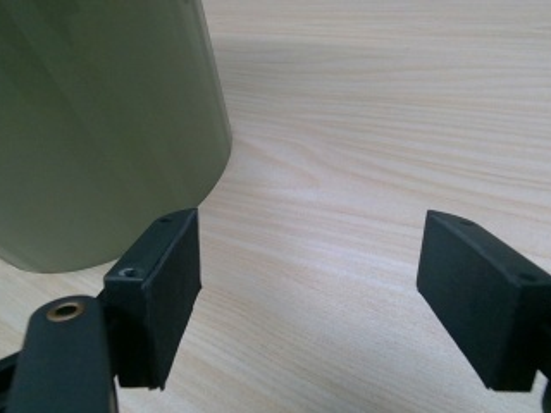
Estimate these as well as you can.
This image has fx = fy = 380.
camera to the spot at pixel 131,90 distance pls ~147mm
Is the spot at pixel 482,59 farther from the camera than the spot at pixel 477,252, or is it the other way around? the spot at pixel 482,59
I want to know how far the spot at pixel 279,274 is from the spot at pixel 477,252. ~103mm
